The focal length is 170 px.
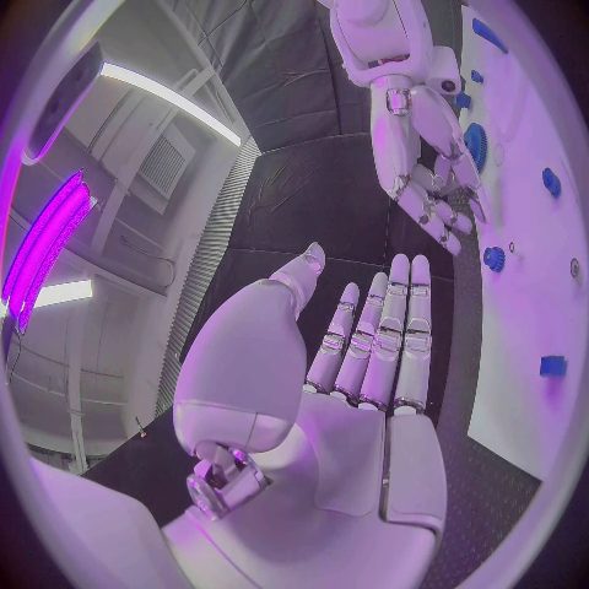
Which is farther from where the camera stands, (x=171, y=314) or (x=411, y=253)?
(x=171, y=314)

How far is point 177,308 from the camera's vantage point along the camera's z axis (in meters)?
1.310

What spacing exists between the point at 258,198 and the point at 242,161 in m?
0.807

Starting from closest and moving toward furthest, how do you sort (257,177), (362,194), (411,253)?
(411,253) → (362,194) → (257,177)

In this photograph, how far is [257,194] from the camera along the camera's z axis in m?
1.097

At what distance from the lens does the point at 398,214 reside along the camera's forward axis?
0.634 metres

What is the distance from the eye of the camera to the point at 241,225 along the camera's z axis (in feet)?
3.565

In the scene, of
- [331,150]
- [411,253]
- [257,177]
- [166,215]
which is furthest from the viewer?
[166,215]

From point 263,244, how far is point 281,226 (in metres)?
0.138

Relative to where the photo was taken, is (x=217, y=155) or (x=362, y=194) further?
(x=217, y=155)

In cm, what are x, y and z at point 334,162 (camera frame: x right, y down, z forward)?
(22.8, -64.8, 86.8)

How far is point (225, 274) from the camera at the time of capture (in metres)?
1.026

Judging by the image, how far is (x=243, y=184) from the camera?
4.366 ft

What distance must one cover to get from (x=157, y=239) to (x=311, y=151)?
65.76 inches

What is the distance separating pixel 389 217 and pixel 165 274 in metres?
1.909

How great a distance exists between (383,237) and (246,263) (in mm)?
757

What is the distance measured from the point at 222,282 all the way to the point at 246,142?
154.7 centimetres

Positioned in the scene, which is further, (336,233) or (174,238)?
(174,238)

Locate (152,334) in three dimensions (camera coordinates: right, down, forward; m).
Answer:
(-1.402, 0.302, 1.235)

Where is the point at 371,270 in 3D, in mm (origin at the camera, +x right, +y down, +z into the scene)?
(308, -83, 641)

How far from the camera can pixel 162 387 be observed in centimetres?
113.5

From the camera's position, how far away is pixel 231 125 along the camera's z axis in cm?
184.3

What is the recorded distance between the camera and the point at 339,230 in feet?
2.448
